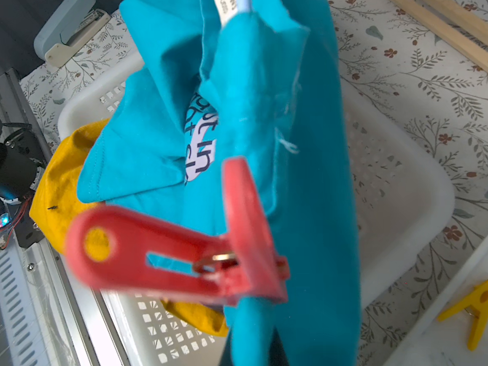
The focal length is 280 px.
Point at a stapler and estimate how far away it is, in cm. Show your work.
Location: (76, 22)
Edges: (40, 57), (95, 0)
Size in pixels = √((95 − 40)² + (57 − 0)²) = 79 px
Real size ≈ 14.5 cm
Depth = focal length × real size / size in pixels = 280 × 14.5 / 79 = 51.4 cm
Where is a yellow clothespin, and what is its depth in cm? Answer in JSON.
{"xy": [481, 301], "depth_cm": 24.2}
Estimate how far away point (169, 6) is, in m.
0.224
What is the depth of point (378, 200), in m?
0.278
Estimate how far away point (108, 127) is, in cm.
24.3
